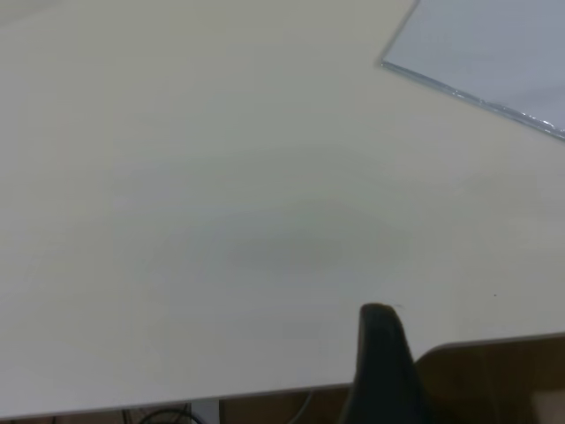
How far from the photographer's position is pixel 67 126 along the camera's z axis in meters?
0.566

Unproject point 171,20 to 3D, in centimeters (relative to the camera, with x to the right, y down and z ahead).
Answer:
(-13.3, -22.6, 62.1)

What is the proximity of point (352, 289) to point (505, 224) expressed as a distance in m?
0.155

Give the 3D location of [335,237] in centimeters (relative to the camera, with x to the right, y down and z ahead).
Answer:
(4.3, 1.8, 50.5)

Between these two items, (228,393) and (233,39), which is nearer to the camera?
(228,393)

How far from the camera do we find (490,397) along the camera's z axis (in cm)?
118.0

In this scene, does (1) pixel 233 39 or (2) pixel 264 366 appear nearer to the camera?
(2) pixel 264 366

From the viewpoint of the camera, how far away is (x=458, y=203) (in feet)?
1.688

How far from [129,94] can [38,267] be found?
0.668ft

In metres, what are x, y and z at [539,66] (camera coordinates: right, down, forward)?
(0.263, -0.159, 0.571)

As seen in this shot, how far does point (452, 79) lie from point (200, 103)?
266 mm

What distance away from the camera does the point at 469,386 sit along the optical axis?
118.1cm

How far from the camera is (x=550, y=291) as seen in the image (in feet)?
1.566

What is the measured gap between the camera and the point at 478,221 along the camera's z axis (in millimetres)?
506

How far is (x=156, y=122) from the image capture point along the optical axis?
565 millimetres

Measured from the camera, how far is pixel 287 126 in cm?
55.8

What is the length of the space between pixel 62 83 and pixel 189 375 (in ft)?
1.142

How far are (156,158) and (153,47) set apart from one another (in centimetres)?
14.5

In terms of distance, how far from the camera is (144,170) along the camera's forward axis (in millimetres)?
541

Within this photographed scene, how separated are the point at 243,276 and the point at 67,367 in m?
0.166
